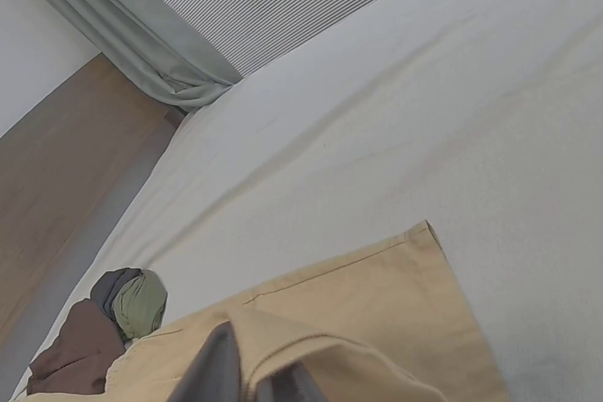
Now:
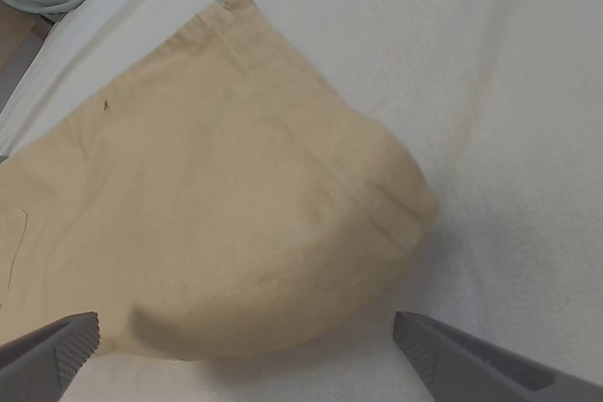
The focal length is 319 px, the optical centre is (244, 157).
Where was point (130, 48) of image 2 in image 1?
[298, 223]
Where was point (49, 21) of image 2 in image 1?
[182, 111]
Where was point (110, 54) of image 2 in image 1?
[272, 214]
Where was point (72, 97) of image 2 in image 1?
[230, 246]
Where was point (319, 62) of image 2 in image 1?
[501, 357]
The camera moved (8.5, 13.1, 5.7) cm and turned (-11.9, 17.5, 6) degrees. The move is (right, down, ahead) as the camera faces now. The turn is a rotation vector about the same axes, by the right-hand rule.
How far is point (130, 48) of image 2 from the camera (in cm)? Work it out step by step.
Same point in image 1: (298, 223)
Lens distortion: too large to triangulate
Depth by eye ≈ 36.7 cm
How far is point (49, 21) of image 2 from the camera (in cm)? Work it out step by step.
Same point in image 1: (182, 111)
Lens distortion: too large to triangulate
Depth by eye ≈ 113.6 cm
